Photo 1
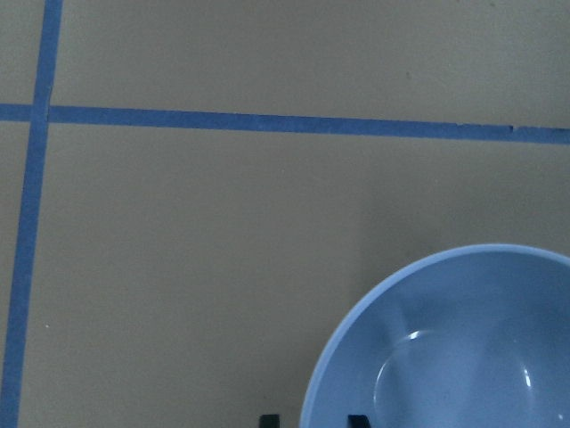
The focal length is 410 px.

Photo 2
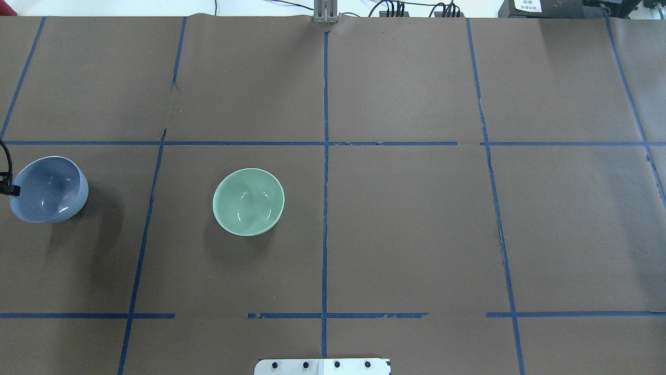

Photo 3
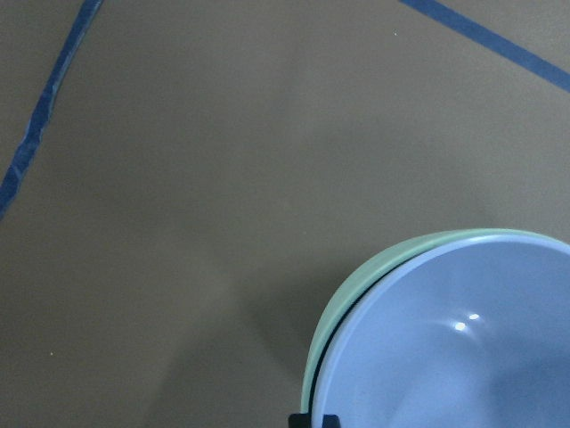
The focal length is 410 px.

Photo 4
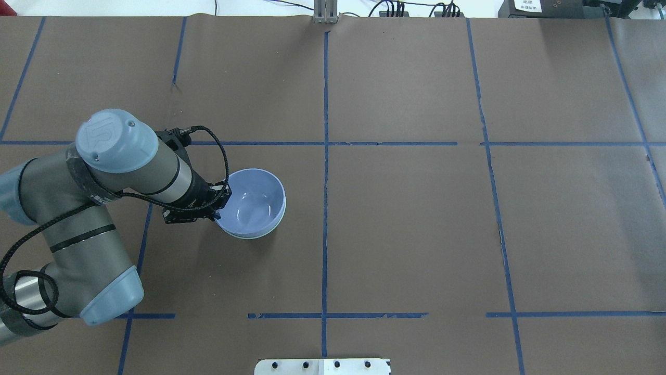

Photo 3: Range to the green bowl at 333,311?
~0.170 meters
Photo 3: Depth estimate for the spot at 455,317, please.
~0.203 meters
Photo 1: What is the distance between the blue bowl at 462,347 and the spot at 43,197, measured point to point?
~0.226 meters
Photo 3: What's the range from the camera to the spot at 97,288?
~0.226 meters
